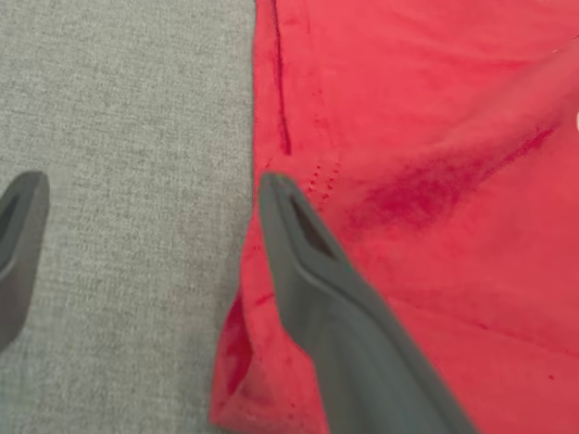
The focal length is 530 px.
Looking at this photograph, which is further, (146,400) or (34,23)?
(34,23)

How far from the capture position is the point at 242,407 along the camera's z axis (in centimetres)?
12.6

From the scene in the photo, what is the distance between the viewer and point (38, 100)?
16.5cm

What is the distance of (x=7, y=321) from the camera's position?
0.075 m

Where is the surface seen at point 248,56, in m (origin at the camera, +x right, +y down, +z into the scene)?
(-0.016, -0.066, 0.216)

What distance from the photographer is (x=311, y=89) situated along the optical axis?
0.209 m

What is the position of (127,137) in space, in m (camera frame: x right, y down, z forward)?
(-0.052, -0.026, 0.169)

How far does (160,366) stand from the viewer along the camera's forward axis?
0.446ft

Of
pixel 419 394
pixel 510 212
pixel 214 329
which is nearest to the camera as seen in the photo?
pixel 419 394

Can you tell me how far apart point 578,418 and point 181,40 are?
0.175 meters

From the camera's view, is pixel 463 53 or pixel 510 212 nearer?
pixel 510 212

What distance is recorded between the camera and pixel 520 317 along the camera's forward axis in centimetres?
18.3

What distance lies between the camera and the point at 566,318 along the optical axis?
19.1 cm

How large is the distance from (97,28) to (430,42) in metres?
0.150

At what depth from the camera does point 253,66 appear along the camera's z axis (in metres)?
0.212

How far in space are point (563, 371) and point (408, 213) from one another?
6.1 cm

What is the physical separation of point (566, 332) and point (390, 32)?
143 millimetres

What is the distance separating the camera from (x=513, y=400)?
0.548 feet

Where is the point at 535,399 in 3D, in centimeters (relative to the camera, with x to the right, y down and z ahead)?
(6.4, 4.9, 17.0)

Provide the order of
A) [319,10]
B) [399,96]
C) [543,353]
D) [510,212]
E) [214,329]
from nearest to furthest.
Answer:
[214,329] → [543,353] → [510,212] → [399,96] → [319,10]

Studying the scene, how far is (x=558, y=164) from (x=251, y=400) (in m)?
0.162

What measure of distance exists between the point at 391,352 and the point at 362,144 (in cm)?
13.1

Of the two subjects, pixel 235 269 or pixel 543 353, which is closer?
pixel 235 269
